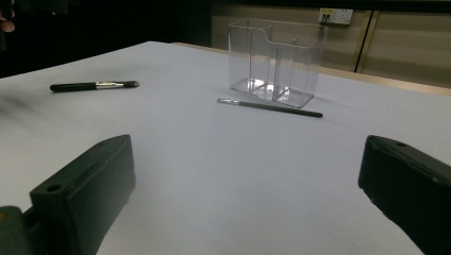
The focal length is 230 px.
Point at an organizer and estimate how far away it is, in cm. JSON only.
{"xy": [274, 48], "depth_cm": 30.1}
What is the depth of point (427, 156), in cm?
7.1
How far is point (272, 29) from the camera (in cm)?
35.4
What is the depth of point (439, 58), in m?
1.161
